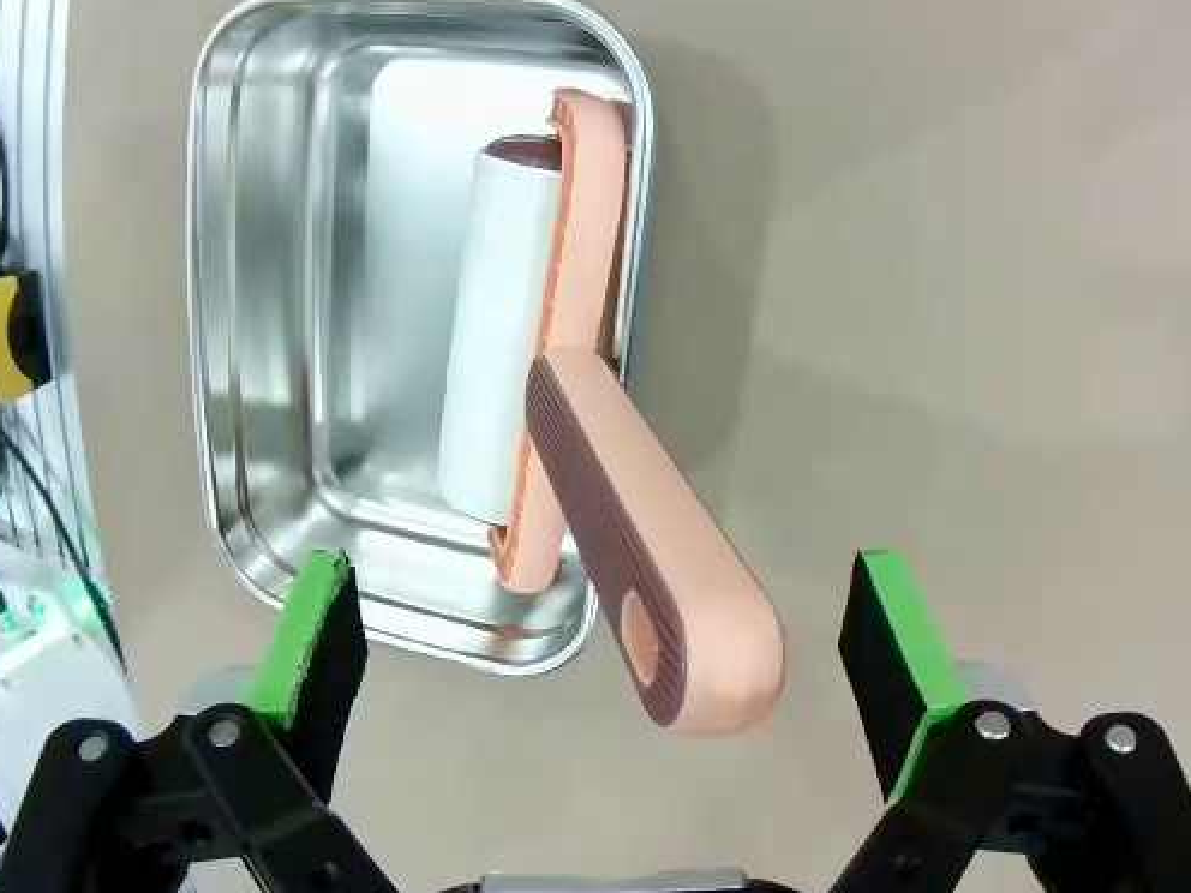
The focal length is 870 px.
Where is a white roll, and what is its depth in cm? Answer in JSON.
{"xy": [495, 325], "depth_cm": 22.3}
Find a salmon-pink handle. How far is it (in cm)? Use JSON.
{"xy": [644, 529], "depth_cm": 13.3}
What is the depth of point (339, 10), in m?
0.21
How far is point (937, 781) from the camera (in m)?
0.08
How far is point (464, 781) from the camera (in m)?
0.33
